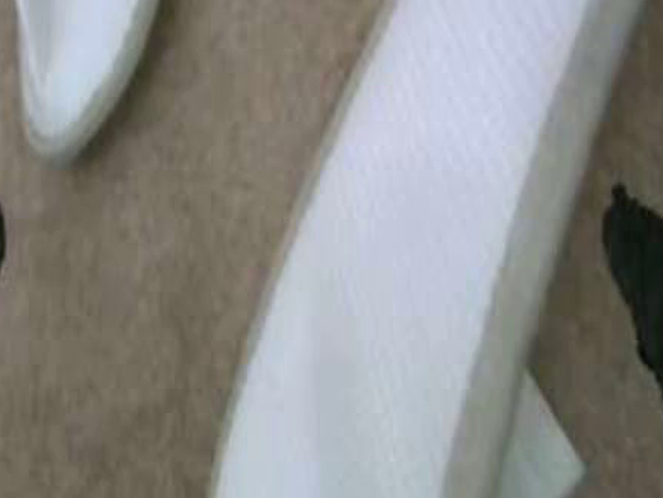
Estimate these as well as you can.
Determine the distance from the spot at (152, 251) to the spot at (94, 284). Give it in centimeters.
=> ~3.8 centimetres
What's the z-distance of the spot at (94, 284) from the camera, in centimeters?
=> ~33.4 centimetres
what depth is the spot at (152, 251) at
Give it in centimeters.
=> ~31.7 centimetres
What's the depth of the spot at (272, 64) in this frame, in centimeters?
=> ~30.1 centimetres
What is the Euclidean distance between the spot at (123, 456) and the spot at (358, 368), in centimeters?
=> ~14.2 centimetres
